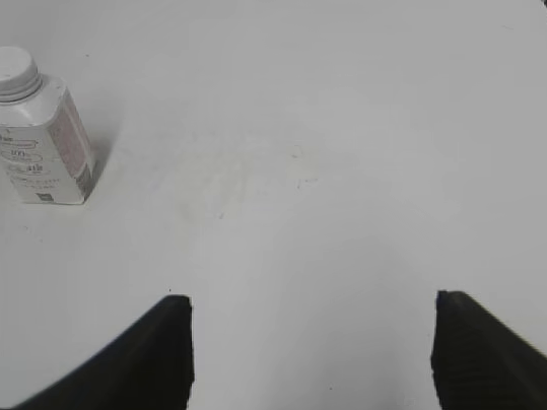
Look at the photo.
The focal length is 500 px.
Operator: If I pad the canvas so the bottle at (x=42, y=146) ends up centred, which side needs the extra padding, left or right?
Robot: Left.
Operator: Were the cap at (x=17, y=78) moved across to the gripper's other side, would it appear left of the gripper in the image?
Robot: No.
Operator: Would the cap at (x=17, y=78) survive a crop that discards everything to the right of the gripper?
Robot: Yes.
